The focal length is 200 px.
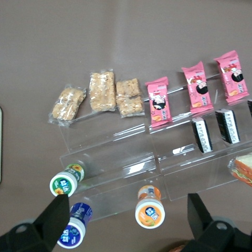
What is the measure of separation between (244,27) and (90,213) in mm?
629

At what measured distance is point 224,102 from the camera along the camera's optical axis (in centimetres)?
54.8

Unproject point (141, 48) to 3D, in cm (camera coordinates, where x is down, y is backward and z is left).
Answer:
(-21.9, -56.6, -4.3)

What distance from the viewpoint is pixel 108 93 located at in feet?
1.815

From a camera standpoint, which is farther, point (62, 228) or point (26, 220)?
point (26, 220)

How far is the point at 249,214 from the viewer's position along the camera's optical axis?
58.2 cm

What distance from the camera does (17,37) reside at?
59.9 cm

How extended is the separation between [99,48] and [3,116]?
1.145 ft

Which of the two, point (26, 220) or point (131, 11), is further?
point (26, 220)

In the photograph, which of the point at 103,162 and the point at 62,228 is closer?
the point at 62,228

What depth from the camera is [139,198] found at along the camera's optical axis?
1.377ft

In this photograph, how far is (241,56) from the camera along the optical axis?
539mm

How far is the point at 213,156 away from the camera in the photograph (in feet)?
1.877

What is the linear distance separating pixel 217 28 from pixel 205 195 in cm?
48.4

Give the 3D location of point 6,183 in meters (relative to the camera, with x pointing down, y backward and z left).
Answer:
(0.177, -0.651, 0.366)

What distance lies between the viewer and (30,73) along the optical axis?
1.990ft

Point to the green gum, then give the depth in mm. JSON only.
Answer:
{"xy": [68, 180], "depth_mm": 445}

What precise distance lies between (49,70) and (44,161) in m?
0.270
